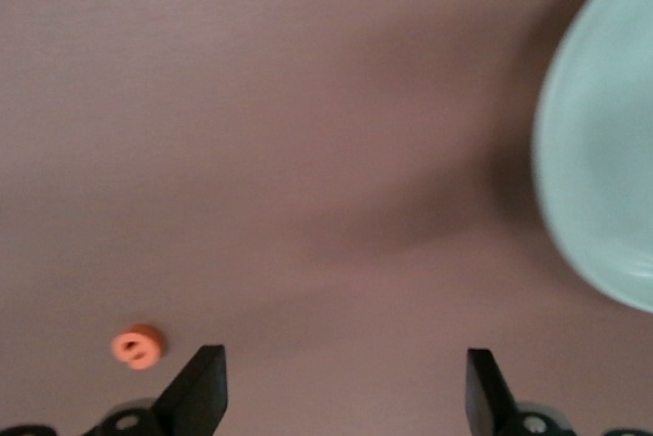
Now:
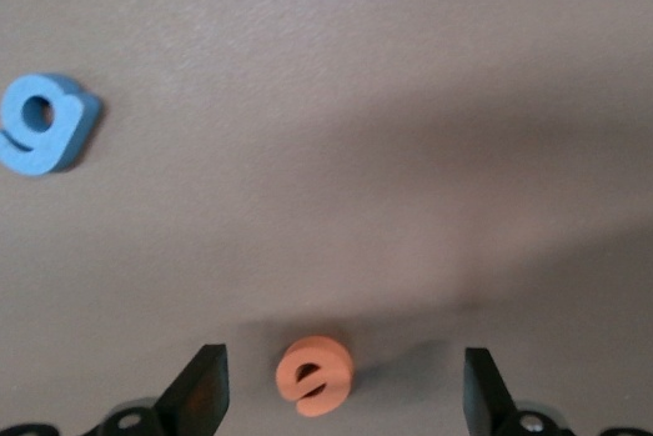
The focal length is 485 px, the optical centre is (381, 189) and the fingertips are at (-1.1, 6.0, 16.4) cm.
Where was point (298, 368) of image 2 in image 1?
[125, 343]
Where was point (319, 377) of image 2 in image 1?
[138, 349]
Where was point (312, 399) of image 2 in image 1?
[137, 360]
